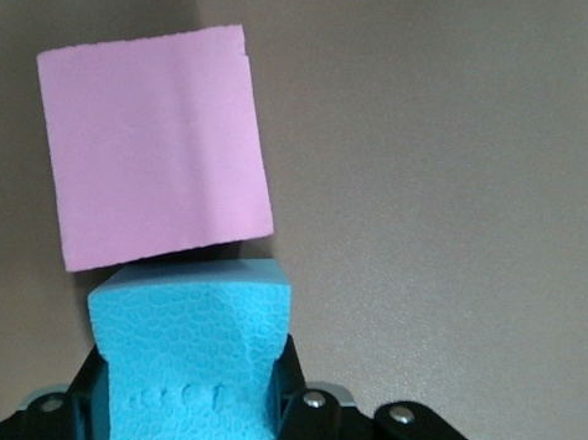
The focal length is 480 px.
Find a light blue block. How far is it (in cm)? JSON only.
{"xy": [190, 335], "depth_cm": 13.1}
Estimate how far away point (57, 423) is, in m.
0.106
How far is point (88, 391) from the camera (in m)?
0.123
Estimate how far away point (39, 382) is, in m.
0.198
